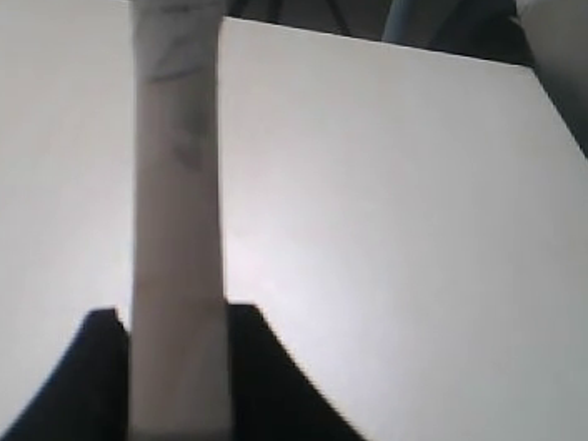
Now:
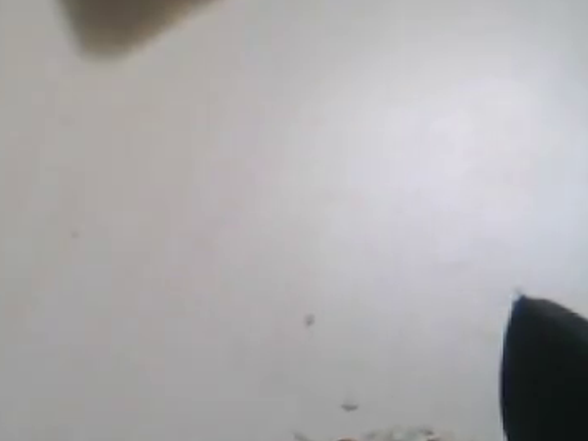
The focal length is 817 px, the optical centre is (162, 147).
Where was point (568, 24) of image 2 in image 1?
[282, 195]
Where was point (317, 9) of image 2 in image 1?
[74, 167]
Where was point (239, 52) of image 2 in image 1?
out of view
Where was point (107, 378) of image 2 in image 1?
out of view
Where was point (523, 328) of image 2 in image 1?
on the gripper
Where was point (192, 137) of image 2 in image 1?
out of view
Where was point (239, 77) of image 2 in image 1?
out of view
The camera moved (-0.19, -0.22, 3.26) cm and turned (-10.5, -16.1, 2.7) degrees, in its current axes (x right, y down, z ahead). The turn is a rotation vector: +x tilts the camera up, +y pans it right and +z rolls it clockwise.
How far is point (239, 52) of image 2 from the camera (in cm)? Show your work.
In image 1: out of view, so can't triangulate
Depth by eye ≈ 47.8 cm
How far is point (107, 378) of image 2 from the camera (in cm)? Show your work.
In image 1: out of view, so can't triangulate
Depth by eye ≈ 31.3 cm
